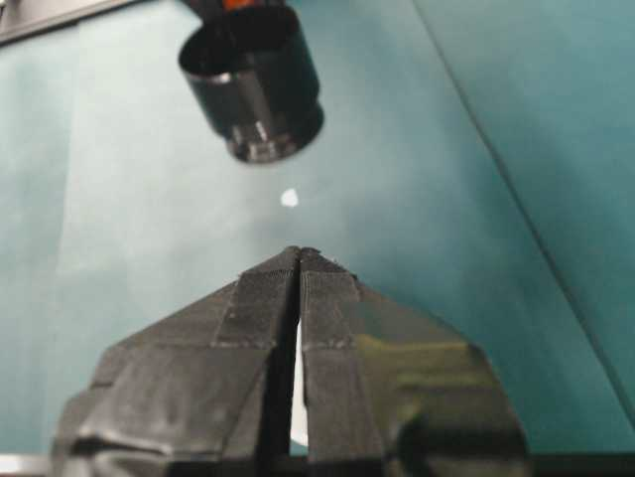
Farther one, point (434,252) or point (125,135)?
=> point (125,135)
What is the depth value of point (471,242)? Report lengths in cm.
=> approximately 41.7 cm
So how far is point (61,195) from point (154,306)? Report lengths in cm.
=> approximately 17.4 cm
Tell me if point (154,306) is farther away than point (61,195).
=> nope
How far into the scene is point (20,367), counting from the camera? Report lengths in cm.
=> approximately 43.1 cm
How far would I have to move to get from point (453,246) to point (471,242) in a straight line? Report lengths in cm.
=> approximately 1.2 cm
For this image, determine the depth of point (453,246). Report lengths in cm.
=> approximately 41.8 cm
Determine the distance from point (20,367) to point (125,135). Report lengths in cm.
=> approximately 24.0 cm
